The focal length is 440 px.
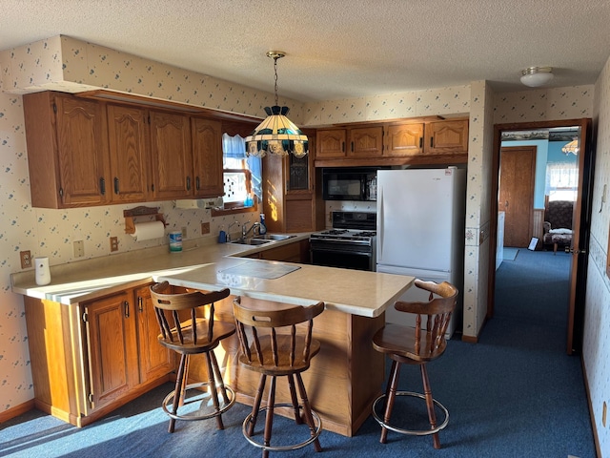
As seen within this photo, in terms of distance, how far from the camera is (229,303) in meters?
2.97

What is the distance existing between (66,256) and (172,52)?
5.36 feet

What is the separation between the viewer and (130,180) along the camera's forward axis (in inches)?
128

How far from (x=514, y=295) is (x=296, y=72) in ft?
13.5

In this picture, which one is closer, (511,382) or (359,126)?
(511,382)

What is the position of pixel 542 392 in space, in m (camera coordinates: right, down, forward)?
(1.70, 1.17, 3.13)

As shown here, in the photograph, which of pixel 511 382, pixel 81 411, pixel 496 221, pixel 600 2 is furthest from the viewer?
pixel 496 221

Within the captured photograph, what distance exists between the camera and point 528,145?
9141mm

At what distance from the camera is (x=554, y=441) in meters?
2.56

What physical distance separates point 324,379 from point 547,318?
326cm

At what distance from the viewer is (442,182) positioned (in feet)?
13.2

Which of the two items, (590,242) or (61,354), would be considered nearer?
(61,354)

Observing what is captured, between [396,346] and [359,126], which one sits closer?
[396,346]

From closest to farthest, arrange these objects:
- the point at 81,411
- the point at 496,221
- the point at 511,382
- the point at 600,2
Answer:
1. the point at 600,2
2. the point at 81,411
3. the point at 511,382
4. the point at 496,221

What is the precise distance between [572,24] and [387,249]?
2.45 metres

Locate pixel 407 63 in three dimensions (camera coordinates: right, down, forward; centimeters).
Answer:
(74, -120, 319)

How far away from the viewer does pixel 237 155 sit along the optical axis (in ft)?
15.7

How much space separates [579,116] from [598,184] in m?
1.08

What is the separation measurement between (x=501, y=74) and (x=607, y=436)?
2.69m

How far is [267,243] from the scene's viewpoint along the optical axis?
4387mm

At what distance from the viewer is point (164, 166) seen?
11.5 ft

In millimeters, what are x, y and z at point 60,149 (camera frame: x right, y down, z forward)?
(-1559, -508, 2797)

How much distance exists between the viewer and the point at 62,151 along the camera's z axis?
9.21 ft
